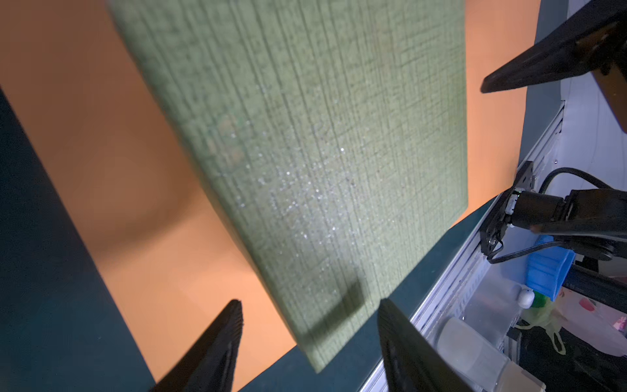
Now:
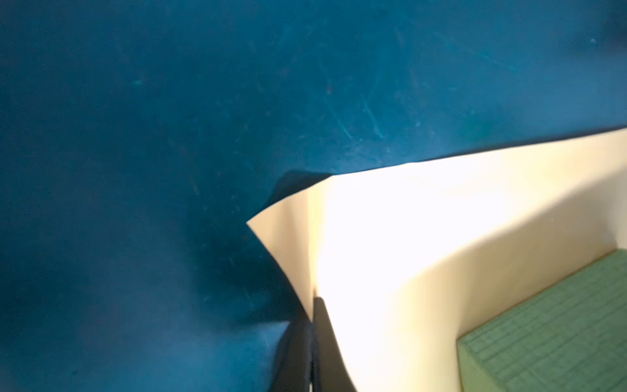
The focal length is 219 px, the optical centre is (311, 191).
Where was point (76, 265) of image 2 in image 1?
out of view
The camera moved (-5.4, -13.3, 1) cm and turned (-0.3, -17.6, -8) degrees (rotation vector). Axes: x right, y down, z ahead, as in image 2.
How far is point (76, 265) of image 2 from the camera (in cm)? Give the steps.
Same point in image 1: out of view, so can't triangulate
Depth ≈ 6.9 cm
